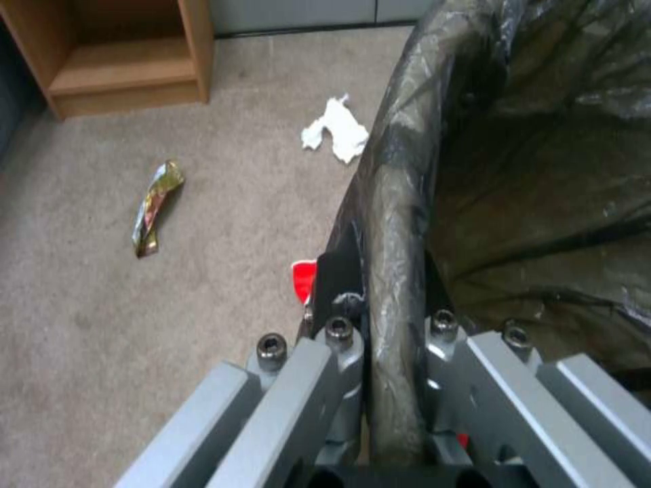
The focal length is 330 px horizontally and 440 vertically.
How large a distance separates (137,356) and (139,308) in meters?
0.074

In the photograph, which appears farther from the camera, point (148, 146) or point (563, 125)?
point (148, 146)

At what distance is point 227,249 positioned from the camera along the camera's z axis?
64.7 centimetres

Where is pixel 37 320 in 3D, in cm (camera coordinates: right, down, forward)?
(-50.2, 8.6, 56.4)

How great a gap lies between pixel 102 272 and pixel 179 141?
0.321 meters

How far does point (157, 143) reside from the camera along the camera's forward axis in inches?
32.39

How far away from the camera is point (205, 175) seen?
760mm

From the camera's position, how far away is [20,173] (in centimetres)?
76.0

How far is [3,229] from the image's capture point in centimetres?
66.9

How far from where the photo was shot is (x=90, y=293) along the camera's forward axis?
1.951 feet

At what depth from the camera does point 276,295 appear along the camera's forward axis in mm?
589

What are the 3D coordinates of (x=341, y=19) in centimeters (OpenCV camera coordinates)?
(4.4, -59.2, 110.9)

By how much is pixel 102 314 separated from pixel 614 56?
694mm

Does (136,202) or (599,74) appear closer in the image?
(599,74)

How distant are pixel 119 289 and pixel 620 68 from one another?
694 mm

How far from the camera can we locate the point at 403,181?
112mm

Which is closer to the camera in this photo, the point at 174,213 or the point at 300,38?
the point at 174,213

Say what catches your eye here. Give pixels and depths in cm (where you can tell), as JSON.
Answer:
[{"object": "yellow snack wrapper", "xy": [155, 207], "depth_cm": 67.1}, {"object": "red scrap", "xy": [304, 278]}, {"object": "white tissue", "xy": [338, 129], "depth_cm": 80.2}]
